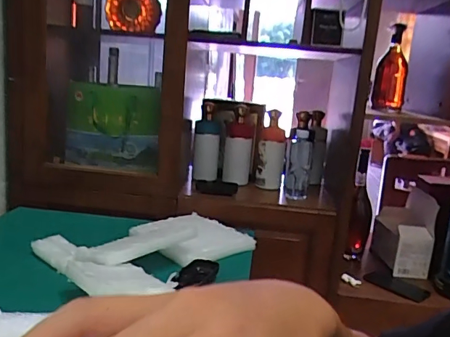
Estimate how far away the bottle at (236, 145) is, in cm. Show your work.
Endpoints: (243, 104), (234, 183)
Actual span: about 22.4 cm
Span in the image = sqrt((243 - 234)^2 + (183 - 104)^2) = 80 px
Focal length: about 450 px
Distance from the camera = focal length * actual span / span in the image = 450 * 22.4 / 80 = 126.0 cm
